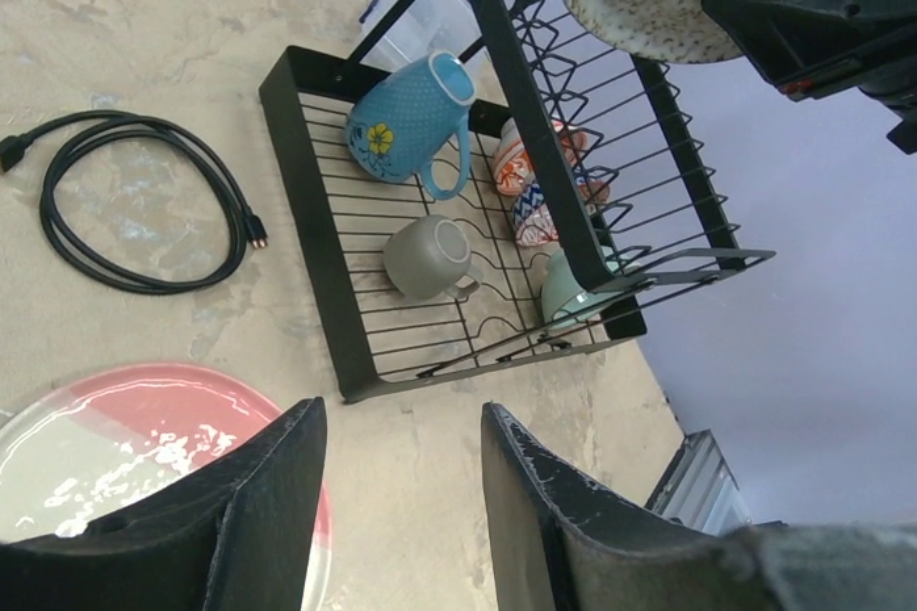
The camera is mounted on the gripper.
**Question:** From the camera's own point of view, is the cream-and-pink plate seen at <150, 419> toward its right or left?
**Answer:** left

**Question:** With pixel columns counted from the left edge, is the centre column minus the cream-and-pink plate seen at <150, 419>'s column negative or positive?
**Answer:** positive

